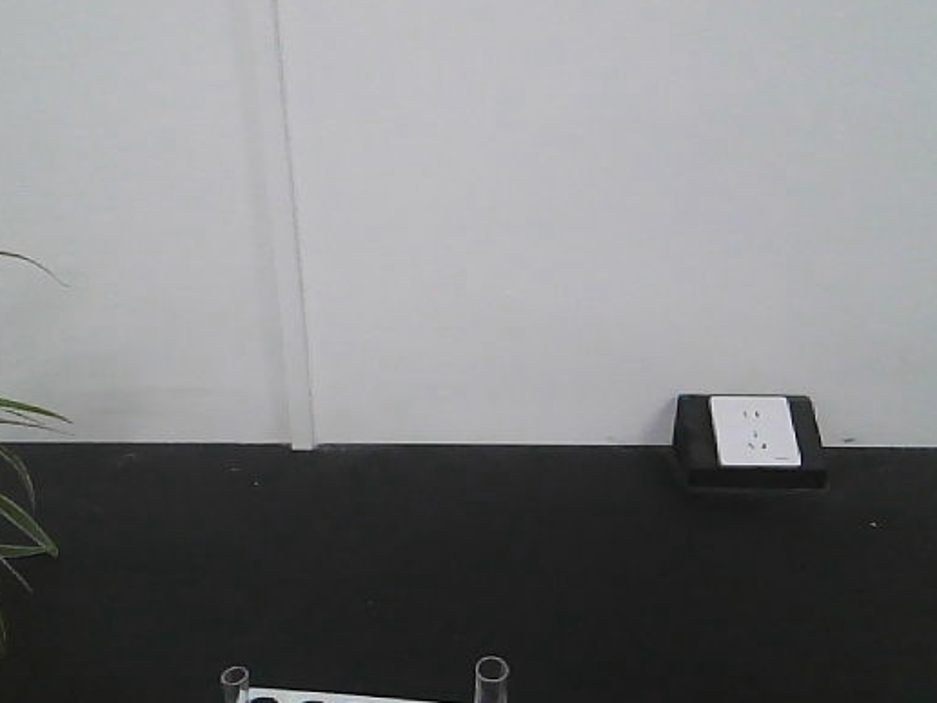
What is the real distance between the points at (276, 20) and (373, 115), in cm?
12.5
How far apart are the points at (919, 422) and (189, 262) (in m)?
0.845
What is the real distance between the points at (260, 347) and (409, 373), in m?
0.170
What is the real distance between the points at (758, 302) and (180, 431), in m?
0.678
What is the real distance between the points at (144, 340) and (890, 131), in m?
0.826
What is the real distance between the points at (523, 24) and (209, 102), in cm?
32.2
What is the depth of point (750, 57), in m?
0.876
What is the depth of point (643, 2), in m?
0.856
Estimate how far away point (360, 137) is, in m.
0.908
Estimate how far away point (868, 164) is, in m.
0.916
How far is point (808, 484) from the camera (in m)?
0.965
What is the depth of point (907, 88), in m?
0.880
